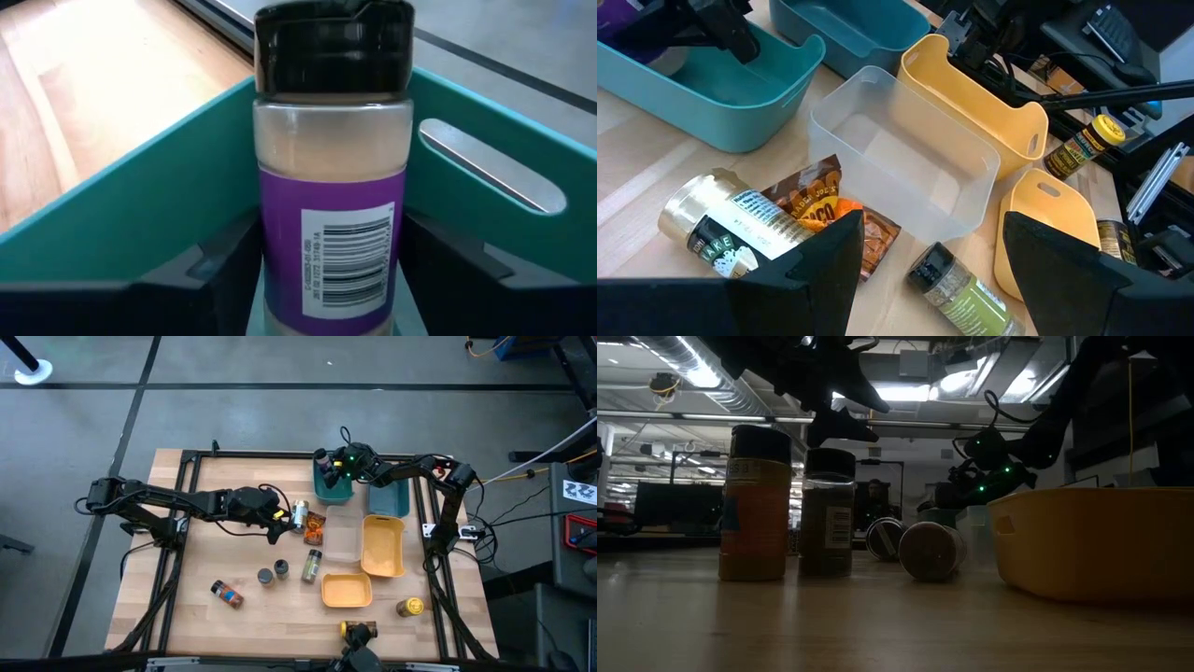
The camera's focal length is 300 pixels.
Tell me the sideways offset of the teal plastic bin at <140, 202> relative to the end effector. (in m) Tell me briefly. 0.066 m left, approximately.
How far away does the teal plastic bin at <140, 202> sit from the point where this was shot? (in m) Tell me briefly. Somewhere near 0.108 m.
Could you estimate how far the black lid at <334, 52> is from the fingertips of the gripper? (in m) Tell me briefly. 0.060 m in a straight line.
